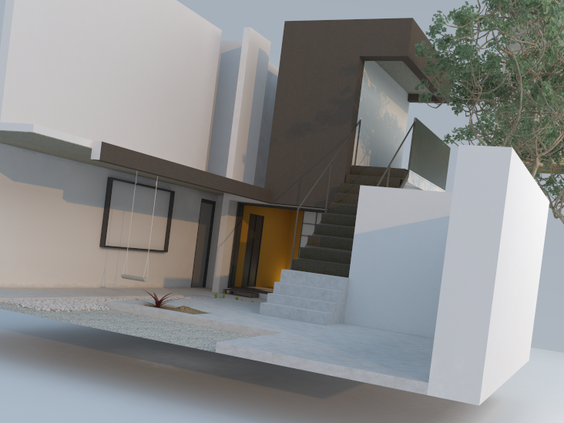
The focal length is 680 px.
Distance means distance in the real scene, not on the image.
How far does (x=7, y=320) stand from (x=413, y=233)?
7.16m

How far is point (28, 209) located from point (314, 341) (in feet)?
18.1

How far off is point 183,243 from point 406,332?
6205 mm

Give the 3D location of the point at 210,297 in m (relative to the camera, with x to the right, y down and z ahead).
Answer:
(-1.41, 1.70, 13.51)

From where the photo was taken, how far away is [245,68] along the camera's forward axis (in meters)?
15.1

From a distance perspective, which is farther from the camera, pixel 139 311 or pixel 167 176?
pixel 167 176

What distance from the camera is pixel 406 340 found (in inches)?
370

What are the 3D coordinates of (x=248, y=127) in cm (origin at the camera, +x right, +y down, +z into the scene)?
(-74, -186, 1539)

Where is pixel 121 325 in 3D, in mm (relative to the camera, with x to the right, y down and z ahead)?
(-1986, 1414, 8444)

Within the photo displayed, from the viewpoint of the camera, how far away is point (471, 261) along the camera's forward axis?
242 inches

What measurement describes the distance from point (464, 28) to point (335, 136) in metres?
4.05

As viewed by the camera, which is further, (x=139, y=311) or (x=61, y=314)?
(x=139, y=311)

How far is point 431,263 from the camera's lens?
10356 millimetres

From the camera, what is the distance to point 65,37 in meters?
11.5

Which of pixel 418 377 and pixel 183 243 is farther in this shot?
pixel 183 243

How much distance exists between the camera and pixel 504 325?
6915 millimetres

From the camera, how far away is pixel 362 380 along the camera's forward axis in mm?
6496

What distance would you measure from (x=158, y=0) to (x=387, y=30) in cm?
446

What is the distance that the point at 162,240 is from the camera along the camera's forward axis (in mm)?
14237

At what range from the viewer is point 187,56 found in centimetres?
1455

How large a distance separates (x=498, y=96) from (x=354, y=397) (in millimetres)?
6507

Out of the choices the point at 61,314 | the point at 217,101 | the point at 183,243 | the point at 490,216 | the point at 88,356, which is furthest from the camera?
the point at 217,101

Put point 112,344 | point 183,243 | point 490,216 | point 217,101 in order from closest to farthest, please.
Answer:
point 490,216, point 112,344, point 183,243, point 217,101
